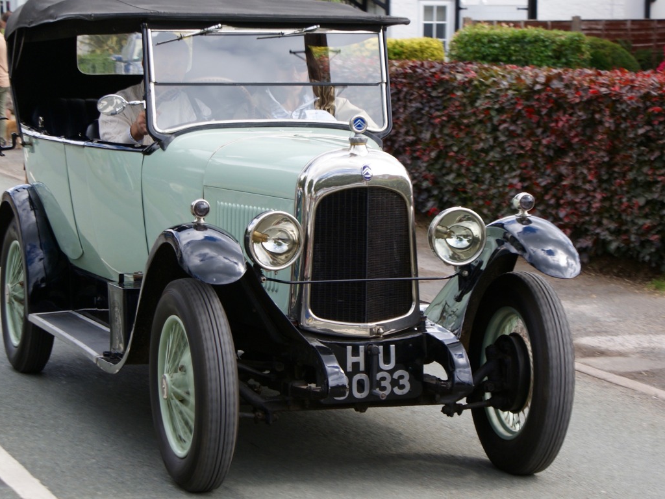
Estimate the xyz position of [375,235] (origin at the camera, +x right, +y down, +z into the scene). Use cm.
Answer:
(19, -6, 458)

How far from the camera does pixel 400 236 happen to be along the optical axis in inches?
183

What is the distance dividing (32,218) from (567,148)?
16.4 feet

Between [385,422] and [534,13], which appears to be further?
[534,13]

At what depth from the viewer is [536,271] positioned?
9.08m

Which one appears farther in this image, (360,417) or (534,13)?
(534,13)

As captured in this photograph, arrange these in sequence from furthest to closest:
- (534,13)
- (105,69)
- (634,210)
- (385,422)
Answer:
(534,13) > (634,210) > (105,69) > (385,422)

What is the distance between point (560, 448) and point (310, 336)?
1.29 m

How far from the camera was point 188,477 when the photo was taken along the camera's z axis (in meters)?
4.24

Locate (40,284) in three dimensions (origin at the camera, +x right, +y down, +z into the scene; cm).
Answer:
(-165, 20, 602)

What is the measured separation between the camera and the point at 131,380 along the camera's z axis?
6091 millimetres

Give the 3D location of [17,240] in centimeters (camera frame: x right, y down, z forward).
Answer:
(-187, -6, 629)

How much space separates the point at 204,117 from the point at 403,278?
1449mm

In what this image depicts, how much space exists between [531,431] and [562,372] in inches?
11.1

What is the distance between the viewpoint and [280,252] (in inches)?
174

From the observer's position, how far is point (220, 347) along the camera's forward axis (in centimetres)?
412

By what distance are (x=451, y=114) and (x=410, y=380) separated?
6.64 meters

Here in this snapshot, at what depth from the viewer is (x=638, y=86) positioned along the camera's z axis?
867 cm

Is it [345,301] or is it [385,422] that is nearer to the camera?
[345,301]

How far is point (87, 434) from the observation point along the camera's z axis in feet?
16.6

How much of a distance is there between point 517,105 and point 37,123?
15.3 ft

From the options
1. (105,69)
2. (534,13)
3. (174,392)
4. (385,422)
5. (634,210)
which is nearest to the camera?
(174,392)

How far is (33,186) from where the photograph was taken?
6508 mm
